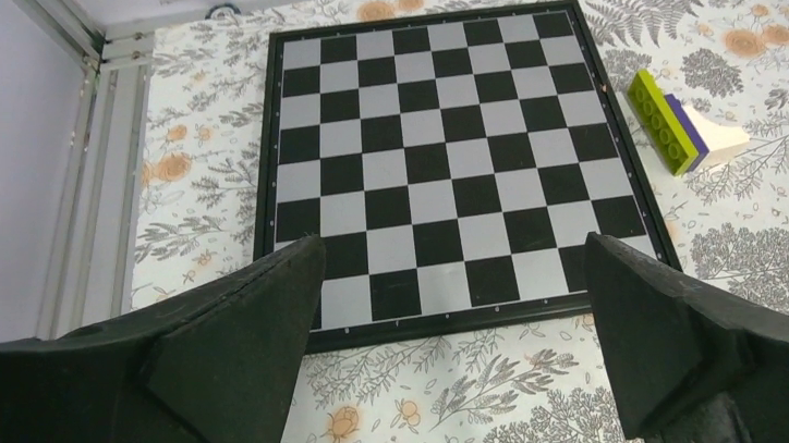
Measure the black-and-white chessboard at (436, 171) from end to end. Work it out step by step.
True size: about 31.1 cm
Edges: (259, 198), (631, 143)
Size in the image = sqrt((631 - 259)^2 + (198 - 143)^2) = 376 px
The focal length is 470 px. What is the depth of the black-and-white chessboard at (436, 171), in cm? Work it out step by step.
Distance from the camera = focal length * true size / size in the image = 470 * 31.1 / 376 = 38.9 cm
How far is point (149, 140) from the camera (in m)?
0.431
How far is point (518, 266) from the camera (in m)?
0.346
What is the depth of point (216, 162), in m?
0.419
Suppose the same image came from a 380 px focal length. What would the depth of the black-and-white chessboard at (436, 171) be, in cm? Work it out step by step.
Distance from the camera = focal length * true size / size in the image = 380 * 31.1 / 376 = 31.4 cm
